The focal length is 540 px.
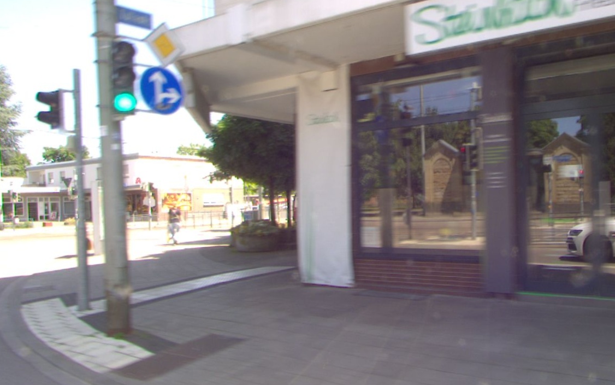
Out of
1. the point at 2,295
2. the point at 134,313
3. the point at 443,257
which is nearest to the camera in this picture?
the point at 443,257

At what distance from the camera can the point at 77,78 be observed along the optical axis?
28.6 feet

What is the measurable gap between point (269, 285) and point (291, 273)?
4.32 feet

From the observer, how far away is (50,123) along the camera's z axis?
8.52 metres

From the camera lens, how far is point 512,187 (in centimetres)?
638

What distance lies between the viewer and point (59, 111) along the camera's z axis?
8.53 metres

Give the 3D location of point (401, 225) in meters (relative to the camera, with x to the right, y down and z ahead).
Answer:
(1.44, 0.49, 8.07)

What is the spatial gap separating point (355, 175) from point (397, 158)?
69 centimetres

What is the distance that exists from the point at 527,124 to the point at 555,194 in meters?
7.55

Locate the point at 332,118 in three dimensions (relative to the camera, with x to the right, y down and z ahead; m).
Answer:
(0.40, -1.08, 8.30)

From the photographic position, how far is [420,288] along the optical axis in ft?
24.2

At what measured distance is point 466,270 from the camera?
6909 mm

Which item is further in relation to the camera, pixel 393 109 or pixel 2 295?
pixel 2 295

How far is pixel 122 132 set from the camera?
6832 mm

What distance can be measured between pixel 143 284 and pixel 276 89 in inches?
173

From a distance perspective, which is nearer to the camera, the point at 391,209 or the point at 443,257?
the point at 443,257

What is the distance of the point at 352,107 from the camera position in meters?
8.17

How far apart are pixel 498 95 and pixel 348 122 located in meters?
2.44

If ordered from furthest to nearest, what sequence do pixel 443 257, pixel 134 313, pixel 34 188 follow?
1. pixel 34 188
2. pixel 134 313
3. pixel 443 257

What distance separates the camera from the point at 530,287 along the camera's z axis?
634 centimetres

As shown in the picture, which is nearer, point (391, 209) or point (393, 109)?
point (391, 209)

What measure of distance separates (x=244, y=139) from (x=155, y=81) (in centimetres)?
884

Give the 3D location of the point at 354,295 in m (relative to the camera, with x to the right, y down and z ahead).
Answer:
(0.68, 1.40, 7.60)
